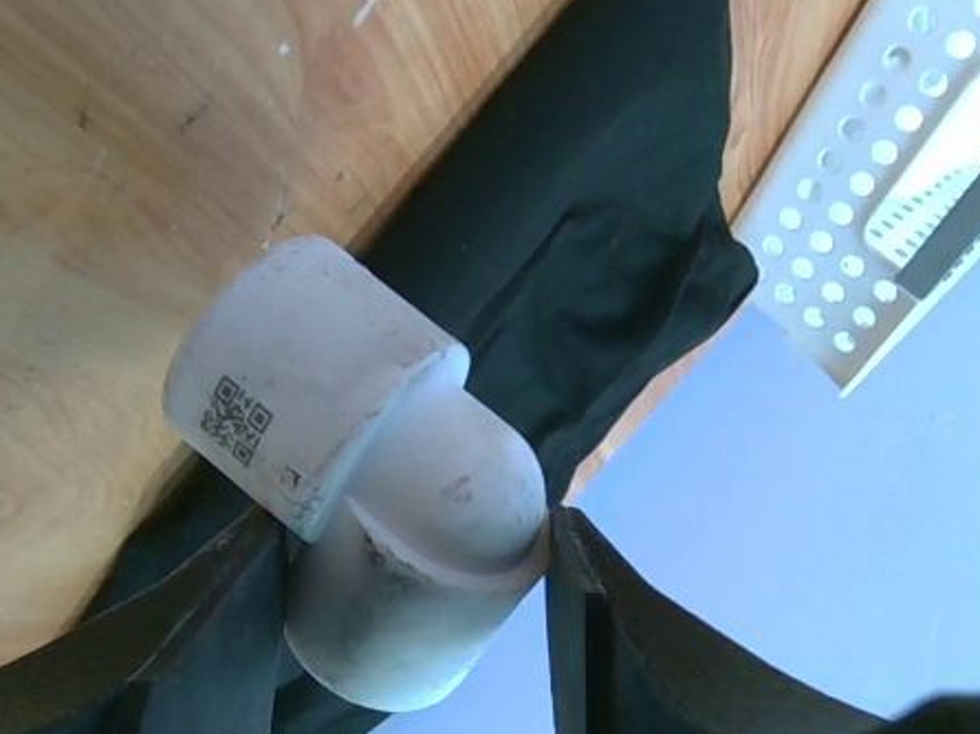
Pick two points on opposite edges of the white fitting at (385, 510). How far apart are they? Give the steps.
True span ≈ 6.1 cm
Edges: (236, 278), (478, 654)
Apparent span = sqrt((478 - 236)^2 + (654 - 278)^2) = 447 px
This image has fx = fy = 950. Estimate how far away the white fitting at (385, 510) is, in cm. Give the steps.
Depth = focal length * true span / apparent span = 950 * 6.1 / 447 = 13.0 cm
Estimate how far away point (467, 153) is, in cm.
19.3
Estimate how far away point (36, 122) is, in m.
0.117
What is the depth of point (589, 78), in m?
0.193
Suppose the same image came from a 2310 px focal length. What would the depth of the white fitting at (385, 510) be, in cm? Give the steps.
Depth = focal length * true span / apparent span = 2310 * 6.1 / 447 = 31.5 cm
